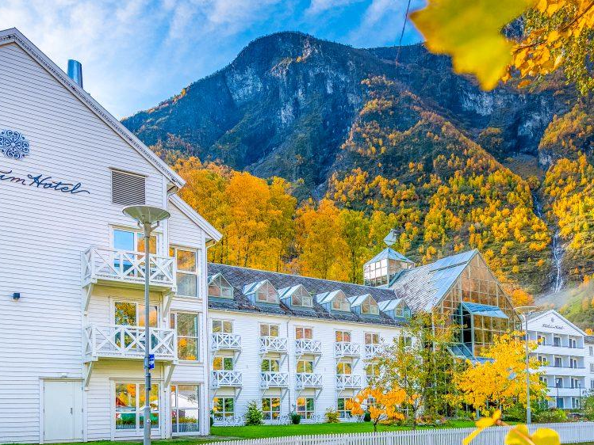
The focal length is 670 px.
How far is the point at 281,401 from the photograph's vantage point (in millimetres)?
38790

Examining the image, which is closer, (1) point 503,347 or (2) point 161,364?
(2) point 161,364

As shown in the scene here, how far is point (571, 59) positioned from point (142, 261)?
60.8ft

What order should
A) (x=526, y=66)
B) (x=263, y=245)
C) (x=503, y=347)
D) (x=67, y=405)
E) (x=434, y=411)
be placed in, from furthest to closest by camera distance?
(x=263, y=245) > (x=503, y=347) > (x=434, y=411) > (x=67, y=405) > (x=526, y=66)

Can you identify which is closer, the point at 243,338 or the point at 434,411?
the point at 434,411

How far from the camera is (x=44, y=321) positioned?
21.7 meters

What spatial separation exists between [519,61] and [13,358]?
20.9 metres

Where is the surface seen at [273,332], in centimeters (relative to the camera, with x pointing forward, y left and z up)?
(3962, 148, -661)

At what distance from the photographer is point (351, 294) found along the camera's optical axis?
48261mm

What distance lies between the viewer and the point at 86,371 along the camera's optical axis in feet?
72.5

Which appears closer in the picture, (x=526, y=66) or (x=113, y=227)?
(x=526, y=66)

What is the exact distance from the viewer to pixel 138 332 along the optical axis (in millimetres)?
23104

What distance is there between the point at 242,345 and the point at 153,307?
13.5 meters

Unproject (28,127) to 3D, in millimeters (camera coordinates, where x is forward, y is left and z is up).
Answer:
(22474, 9227, 3255)

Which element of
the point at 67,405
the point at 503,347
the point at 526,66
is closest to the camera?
the point at 526,66

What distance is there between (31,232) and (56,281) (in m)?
1.87

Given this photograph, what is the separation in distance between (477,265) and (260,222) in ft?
57.6

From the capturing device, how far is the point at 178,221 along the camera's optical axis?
2662cm

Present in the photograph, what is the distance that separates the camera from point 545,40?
2.86m

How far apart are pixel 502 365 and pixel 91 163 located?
78.0 feet

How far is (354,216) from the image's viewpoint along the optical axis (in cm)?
6712

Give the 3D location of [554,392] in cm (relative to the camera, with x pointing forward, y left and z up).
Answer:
(6260, -2353, -1575)

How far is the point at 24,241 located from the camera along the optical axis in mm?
21832
